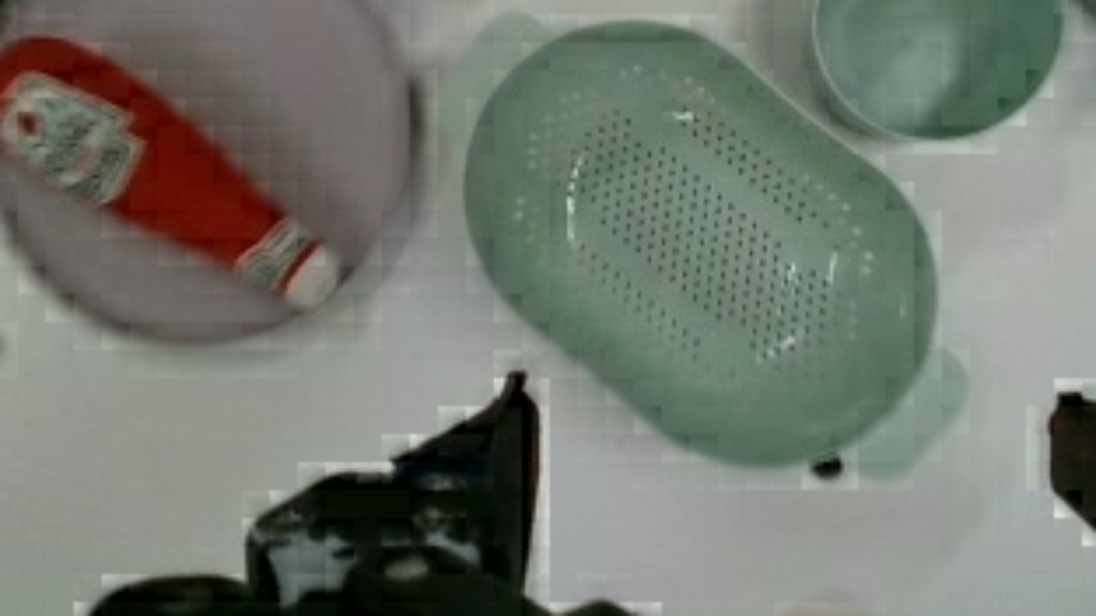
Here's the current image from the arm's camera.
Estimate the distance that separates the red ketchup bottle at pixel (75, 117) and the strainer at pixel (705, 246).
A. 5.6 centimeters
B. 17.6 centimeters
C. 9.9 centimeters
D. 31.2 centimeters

D

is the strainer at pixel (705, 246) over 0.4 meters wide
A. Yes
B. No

B

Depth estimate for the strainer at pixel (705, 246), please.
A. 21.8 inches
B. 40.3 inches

A

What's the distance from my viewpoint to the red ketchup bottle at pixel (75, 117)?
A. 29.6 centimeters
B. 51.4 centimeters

B

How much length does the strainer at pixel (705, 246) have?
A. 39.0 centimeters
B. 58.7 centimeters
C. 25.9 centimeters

C

